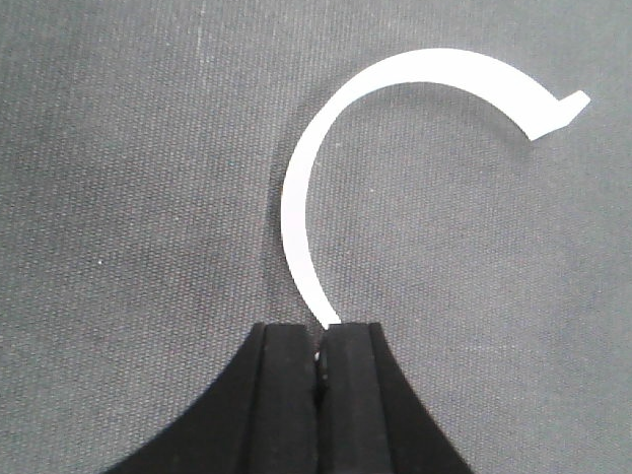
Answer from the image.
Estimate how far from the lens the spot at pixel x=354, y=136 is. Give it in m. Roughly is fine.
Depth: 0.23m.
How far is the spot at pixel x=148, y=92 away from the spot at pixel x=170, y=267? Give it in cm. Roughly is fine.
That's roughly 8cm.
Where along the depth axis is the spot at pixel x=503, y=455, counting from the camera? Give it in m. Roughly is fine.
0.25m or so.
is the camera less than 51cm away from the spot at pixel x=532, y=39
yes
